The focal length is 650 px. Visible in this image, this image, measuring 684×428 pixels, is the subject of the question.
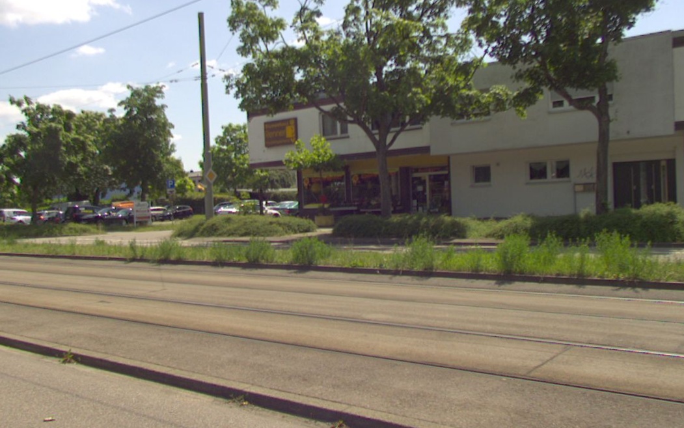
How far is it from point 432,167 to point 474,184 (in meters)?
2.53

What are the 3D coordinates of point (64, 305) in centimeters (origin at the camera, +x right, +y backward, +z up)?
(-432, -978, -139)

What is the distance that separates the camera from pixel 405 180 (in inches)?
1356

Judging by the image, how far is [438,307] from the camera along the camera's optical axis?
8.31m

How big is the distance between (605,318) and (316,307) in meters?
3.43

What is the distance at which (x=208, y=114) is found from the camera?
3098 centimetres

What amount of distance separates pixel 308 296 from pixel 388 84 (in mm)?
16959

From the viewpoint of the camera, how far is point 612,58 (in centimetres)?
1954

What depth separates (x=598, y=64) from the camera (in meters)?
19.7

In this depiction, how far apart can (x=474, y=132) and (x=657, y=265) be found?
20.1m

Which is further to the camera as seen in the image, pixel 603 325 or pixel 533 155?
pixel 533 155

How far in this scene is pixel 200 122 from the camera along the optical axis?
3054 centimetres

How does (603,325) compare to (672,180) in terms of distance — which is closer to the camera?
(603,325)

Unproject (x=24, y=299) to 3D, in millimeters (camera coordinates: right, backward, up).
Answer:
(-5394, -10600, -1416)

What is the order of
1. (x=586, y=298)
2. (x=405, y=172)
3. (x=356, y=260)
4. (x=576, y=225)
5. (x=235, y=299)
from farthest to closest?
(x=405, y=172), (x=576, y=225), (x=356, y=260), (x=235, y=299), (x=586, y=298)

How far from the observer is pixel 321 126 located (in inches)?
1391

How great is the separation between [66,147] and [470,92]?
2636cm

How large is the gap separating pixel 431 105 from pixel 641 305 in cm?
1644

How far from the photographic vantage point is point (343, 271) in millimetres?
12638

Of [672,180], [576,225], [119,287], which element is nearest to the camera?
[119,287]

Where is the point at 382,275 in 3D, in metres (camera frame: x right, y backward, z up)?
(0.73, -12.08, -1.10)

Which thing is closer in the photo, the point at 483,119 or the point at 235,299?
the point at 235,299

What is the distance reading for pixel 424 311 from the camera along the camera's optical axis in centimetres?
814
